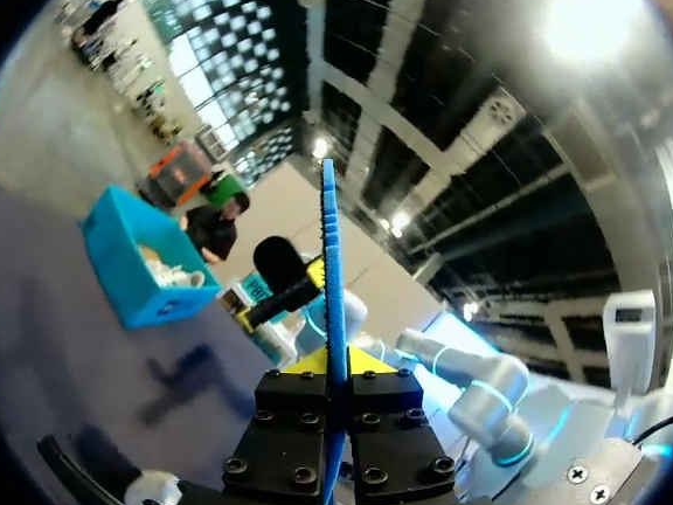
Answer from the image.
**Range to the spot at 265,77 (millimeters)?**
About 5922mm

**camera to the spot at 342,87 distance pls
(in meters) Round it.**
About 5.68m

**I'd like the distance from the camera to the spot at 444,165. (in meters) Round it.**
About 5.08m

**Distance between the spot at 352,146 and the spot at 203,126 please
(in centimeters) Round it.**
About 511cm

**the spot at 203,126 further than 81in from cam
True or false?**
True

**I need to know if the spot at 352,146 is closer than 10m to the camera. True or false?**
True

